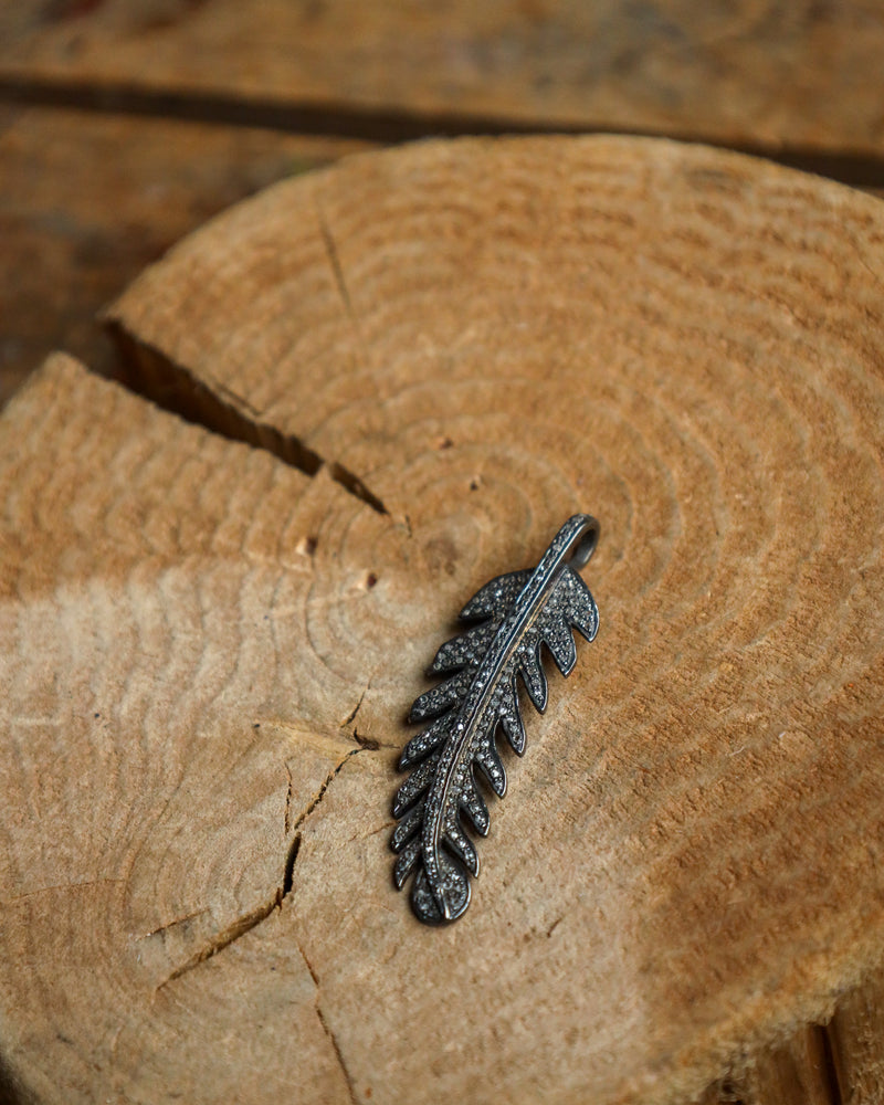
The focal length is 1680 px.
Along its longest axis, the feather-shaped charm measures 4.4 centimetres.
